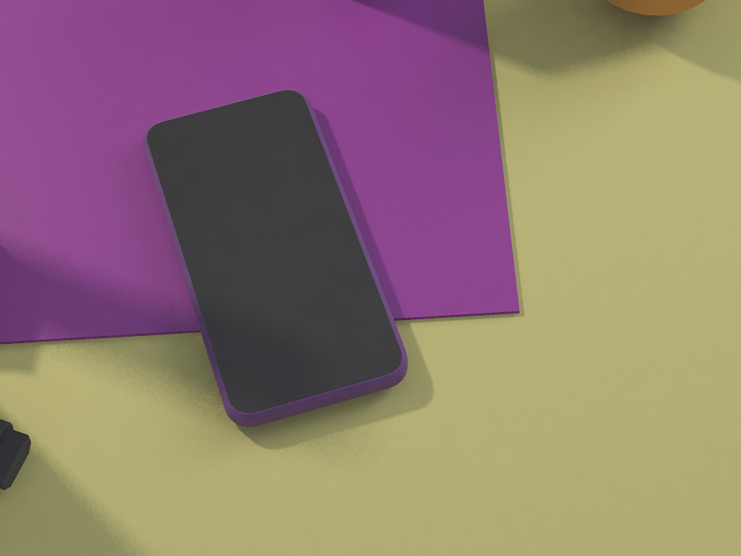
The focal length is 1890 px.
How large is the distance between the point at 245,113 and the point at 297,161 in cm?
3.2

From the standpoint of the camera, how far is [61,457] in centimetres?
67.0

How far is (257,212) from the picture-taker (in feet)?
2.344

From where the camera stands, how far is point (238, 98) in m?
0.756

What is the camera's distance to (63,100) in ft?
2.486

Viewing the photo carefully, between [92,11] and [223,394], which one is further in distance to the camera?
[92,11]

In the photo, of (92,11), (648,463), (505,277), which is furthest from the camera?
(92,11)

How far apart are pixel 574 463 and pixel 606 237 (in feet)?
0.322

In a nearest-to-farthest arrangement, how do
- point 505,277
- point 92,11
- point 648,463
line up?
point 648,463
point 505,277
point 92,11

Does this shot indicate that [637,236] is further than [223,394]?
Yes

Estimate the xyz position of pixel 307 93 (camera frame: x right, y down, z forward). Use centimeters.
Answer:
(-2.5, -7.4, 75.6)

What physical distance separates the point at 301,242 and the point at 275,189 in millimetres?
27

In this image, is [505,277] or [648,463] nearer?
[648,463]

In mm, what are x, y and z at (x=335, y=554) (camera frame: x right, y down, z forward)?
(-12, 94, 646)

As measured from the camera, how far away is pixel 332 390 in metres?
0.671

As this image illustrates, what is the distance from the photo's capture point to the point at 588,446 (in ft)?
2.188

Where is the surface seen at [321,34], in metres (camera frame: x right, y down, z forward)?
(-0.020, -0.100, 0.773)

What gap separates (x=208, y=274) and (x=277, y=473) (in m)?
0.083

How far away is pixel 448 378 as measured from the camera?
2.242 ft

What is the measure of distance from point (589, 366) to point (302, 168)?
135mm

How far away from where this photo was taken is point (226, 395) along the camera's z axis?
26.41 inches

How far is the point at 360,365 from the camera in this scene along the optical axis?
0.676m

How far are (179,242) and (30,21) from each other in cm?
13.7
